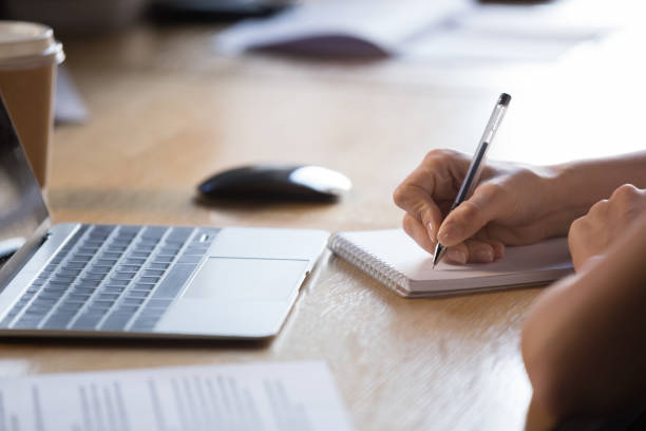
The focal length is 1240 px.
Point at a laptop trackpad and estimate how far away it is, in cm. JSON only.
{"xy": [247, 279], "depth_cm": 85.4}
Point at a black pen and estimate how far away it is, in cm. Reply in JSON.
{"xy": [477, 165], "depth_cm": 88.4}
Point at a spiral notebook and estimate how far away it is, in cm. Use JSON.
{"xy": [447, 276], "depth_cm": 84.9}
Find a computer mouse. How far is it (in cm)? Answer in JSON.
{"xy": [277, 183], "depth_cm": 103.7}
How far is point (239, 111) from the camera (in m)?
1.356
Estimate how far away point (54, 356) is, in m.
0.778
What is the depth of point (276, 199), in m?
1.046
